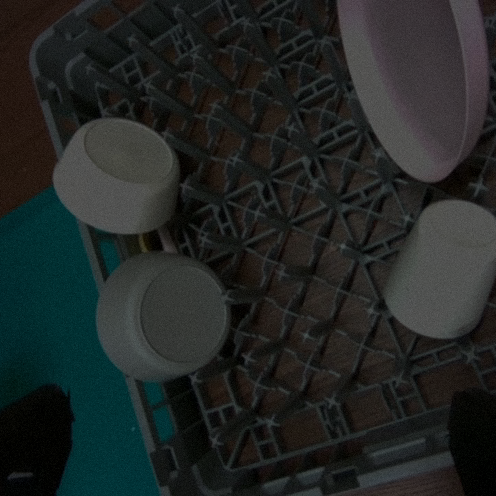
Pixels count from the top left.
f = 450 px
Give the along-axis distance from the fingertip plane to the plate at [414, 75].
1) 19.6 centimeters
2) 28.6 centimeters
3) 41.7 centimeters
2
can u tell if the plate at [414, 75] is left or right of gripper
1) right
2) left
1
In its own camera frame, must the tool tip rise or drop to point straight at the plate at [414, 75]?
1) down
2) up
2
